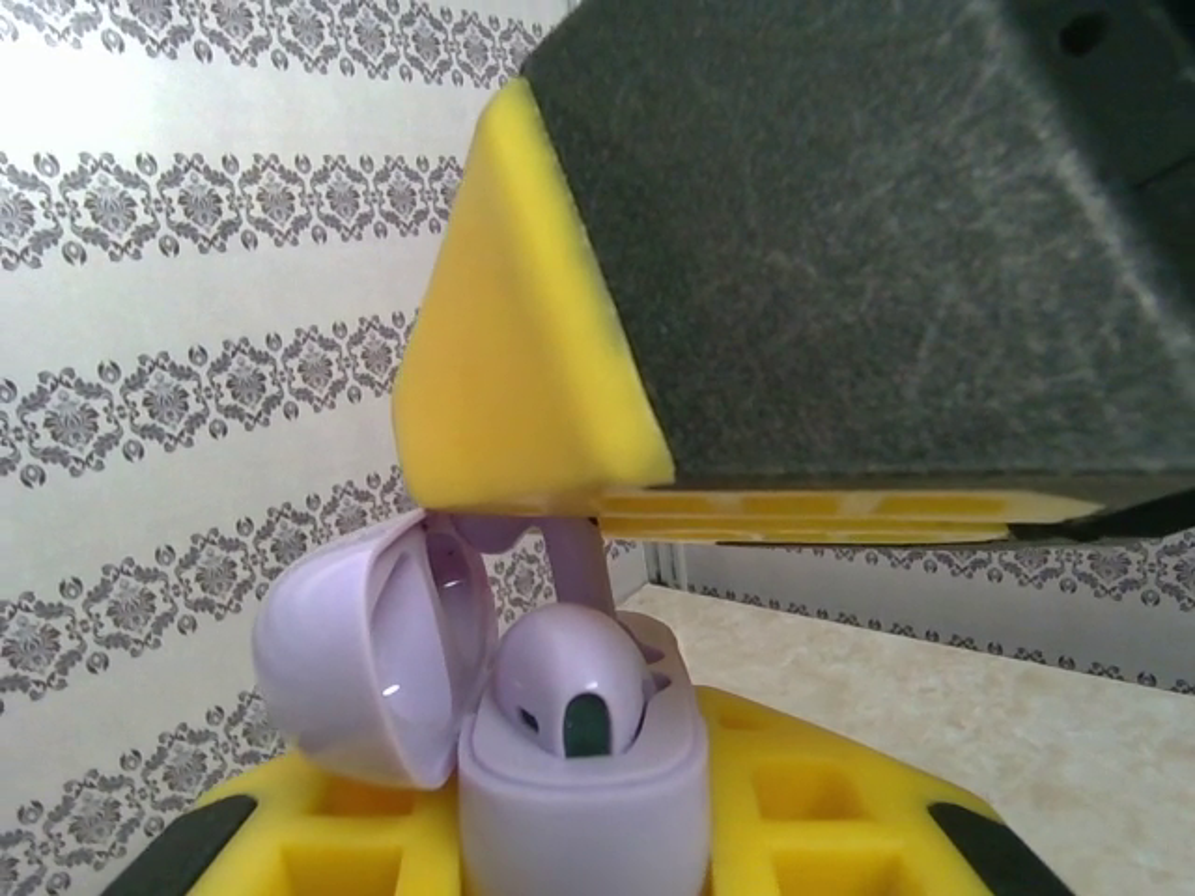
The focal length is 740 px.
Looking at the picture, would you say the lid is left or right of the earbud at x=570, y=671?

left

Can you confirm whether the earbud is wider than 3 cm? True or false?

false

